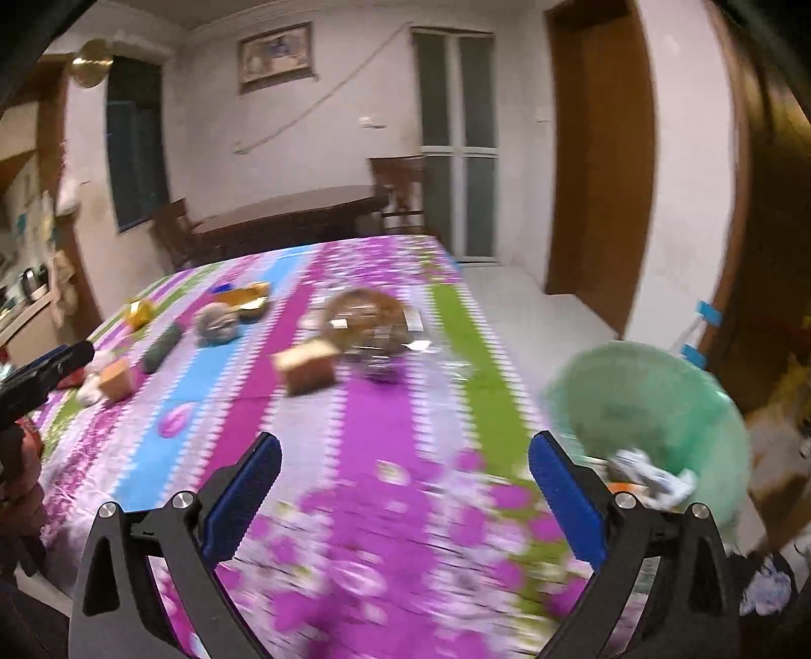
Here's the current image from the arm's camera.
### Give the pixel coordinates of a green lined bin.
column 654, row 406

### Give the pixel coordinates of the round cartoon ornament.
I don't see a round cartoon ornament.

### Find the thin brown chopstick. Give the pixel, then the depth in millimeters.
This photo doesn't show any thin brown chopstick.

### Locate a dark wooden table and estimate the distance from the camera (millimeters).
column 294, row 213, 1181 mm

